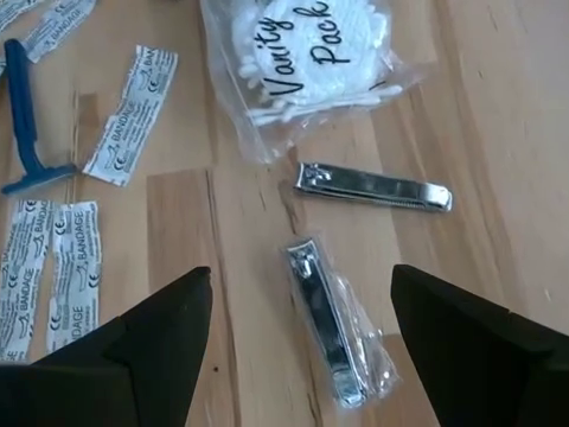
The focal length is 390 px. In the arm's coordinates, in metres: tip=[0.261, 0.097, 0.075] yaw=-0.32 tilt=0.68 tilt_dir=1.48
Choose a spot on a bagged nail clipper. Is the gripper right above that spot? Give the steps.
Bagged nail clipper: pixel (334, 326)
Where the gripper would land: (324, 299)
Gap right in the image ~ 0.004 m
Gap up in the image ~ -0.012 m
Image right, in the arm's axes = (cos(yaw), sin(yaw)) = (cos(-0.32), sin(-0.32)) = (0.949, -0.315)
Image up, in the arm's axes = (-sin(yaw), cos(yaw)) = (0.315, 0.949)
Move = gap right * image right + gap up * image up = 0.004 * (0.949, -0.315) + (-0.012) * (0.315, 0.949) = (0.000, -0.013) m
Goal = tip + move = (0.261, 0.097) + (0.000, -0.013) = (0.261, 0.084) m
Distance to move = sqrt(0.000**2 + (-0.013)**2) = 0.013 m
Lined up (within 0.02 m)? 0.013 < 0.02, so yes
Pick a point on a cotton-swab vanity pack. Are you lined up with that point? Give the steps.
Cotton-swab vanity pack: pixel (300, 59)
Where the gripper would land: (324, 299)
Gap right in the image ~ -0.006 m
Gap up in the image ~ 0.116 m
Image right, in the arm's axes = (cos(yaw), sin(yaw)) = (cos(-0.32), sin(-0.32)) = (0.949, -0.315)
Image up, in the arm's axes = (-sin(yaw), cos(yaw)) = (0.315, 0.949)
Move = gap right * image right + gap up * image up = -0.006 * (0.949, -0.315) + 0.116 * (0.315, 0.949) = (0.031, 0.112) m
Goal = tip + move = (0.261, 0.097) + (0.031, 0.112) = (0.292, 0.209) m
Distance to move = sqrt(0.031**2 + 0.112**2) = 0.116 m
Lined up (within 0.02 m)? 0.116 >= 0.02, so no
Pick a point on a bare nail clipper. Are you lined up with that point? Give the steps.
Bare nail clipper: pixel (373, 187)
Where the gripper would land: (324, 299)
Gap right in the image ~ 0.027 m
Gap up in the image ~ 0.055 m
Image right, in the arm's axes = (cos(yaw), sin(yaw)) = (cos(-0.32), sin(-0.32)) = (0.949, -0.315)
Image up, in the arm's axes = (-sin(yaw), cos(yaw)) = (0.315, 0.949)
Move = gap right * image right + gap up * image up = 0.027 * (0.949, -0.315) + 0.055 * (0.315, 0.949) = (0.043, 0.044) m
Goal = tip + move = (0.261, 0.097) + (0.043, 0.044) = (0.304, 0.141) m
Distance to move = sqrt(0.043**2 + 0.044**2) = 0.062 m
Lined up (within 0.02 m)? 0.062 >= 0.02, so no
